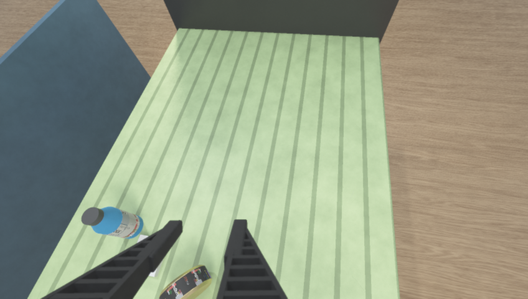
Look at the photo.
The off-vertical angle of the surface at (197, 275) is 40°.
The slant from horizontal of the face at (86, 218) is 0°.
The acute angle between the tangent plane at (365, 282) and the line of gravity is 90°.
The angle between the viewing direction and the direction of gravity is 28°.
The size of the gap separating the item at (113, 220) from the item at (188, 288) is 14.4 cm.
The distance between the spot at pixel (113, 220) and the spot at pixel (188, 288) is 18.7 cm.
